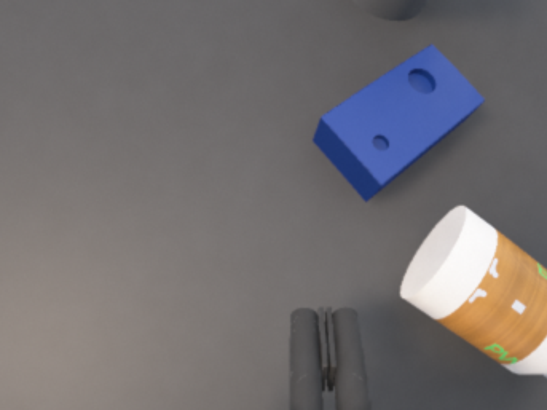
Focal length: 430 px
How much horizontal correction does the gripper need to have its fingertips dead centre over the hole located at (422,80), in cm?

11 cm

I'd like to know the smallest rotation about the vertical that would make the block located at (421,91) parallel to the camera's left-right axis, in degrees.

39°

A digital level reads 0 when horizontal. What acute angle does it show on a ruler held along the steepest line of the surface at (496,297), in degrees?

22°

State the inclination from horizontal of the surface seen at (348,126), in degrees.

0°

